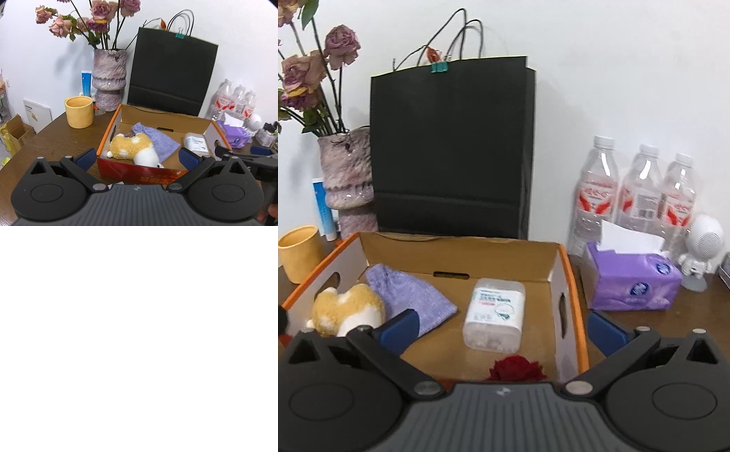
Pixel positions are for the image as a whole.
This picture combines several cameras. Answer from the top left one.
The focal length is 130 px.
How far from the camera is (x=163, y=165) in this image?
313mm

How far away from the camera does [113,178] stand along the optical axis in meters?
0.26

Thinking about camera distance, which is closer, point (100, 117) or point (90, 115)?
point (90, 115)

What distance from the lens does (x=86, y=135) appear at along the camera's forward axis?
37.4 centimetres

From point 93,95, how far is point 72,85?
187mm

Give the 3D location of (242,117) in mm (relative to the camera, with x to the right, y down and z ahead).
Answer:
(458, 2, 429)

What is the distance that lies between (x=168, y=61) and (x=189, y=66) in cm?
6.6

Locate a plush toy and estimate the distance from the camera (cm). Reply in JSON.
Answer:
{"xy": [132, 147], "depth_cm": 29.0}

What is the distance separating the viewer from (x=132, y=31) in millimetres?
437

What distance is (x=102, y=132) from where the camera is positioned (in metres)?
0.40

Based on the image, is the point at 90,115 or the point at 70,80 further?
the point at 70,80

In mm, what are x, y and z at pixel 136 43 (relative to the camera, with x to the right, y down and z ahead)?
(-3, -233, 361)

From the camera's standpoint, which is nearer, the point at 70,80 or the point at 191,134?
the point at 191,134

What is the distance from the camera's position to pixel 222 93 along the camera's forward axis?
0.43 meters

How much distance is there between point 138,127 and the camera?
0.38 meters

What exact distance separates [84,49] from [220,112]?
66.2 cm

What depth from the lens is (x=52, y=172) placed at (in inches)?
2.49

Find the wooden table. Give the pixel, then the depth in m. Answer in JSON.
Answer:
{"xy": [52, 139], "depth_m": 0.331}

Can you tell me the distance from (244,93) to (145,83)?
1.499ft
